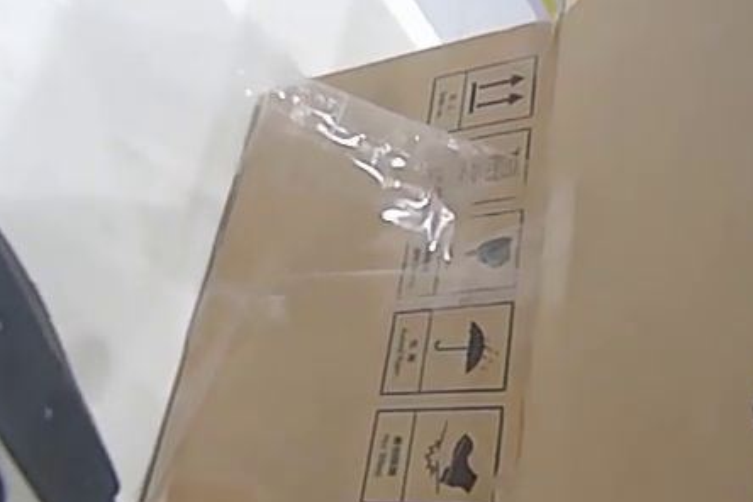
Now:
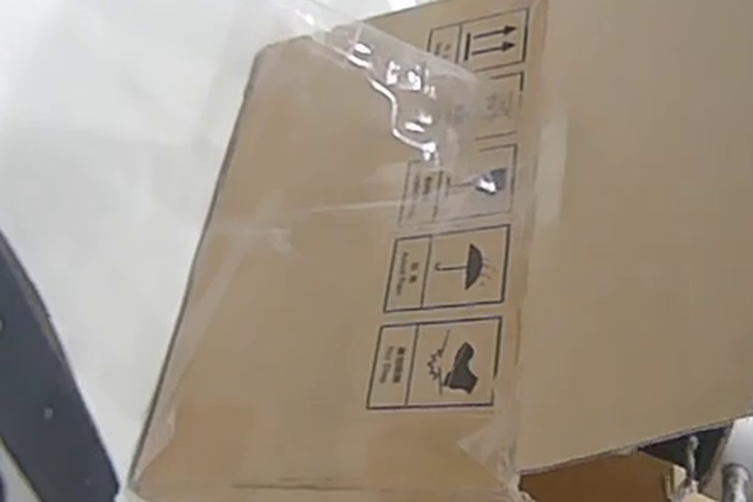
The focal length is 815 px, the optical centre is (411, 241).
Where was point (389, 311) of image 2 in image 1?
[385, 393]
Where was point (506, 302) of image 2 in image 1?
[508, 389]
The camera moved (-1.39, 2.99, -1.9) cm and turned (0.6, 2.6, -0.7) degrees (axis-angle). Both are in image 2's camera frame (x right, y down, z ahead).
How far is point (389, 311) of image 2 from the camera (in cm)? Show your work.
Same point in image 1: (385, 393)
Lens distortion: small
With the camera's turn undone = (385, 393) rotated by (-0.6, -2.6, 0.7) degrees = (346, 402)
Parallax in y = 402 − 311 = 91 px
Pixels from centre = 402 − 241 = 161 px
Depth = (focal length × move down − pixels from centre × move ahead) ÷ parallax = (815 × 2.99 − 161 × (-1.9)) ÷ 91 = (2436.85 − (-305.9)) ÷ 91 = 2742.75 ÷ 91 = 30.1 cm
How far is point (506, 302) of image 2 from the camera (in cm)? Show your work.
Same point in image 1: (508, 389)
Lens distortion: small
With the camera's turn undone = (508, 389) rotated by (-0.6, -2.6, 0.7) degrees = (469, 398)
Parallax in y = 398 − 302 = 96 px
Pixels from centre = 398 − 241 = 157 px
Depth = (focal length × move down − pixels from centre × move ahead) ÷ parallax = (815 × 2.99 − 157 × (-1.9)) ÷ 96 = (2436.85 − (-298.3)) ÷ 96 = 2735.15 ÷ 96 = 28.5 cm
